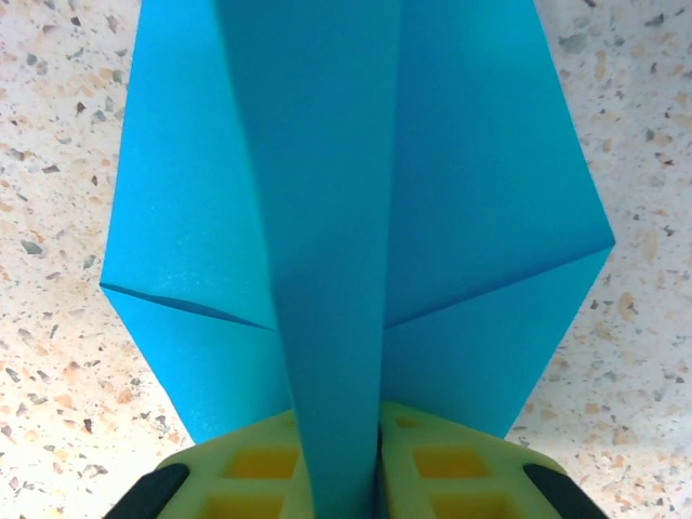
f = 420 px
depth reading for pixel 17,364 - 9.5cm
pixel 406,334 depth estimate - 8.6cm
depth reading for pixel 461,452 - 6.9cm
line length pixel 17,364 to pixel 528,138 - 12.0cm
measured distance pixel 224,281 to pixel 151,225 - 1.9cm
pixel 224,281 z distance from camera - 8.7cm
pixel 406,334 → pixel 526,295 length - 2.5cm
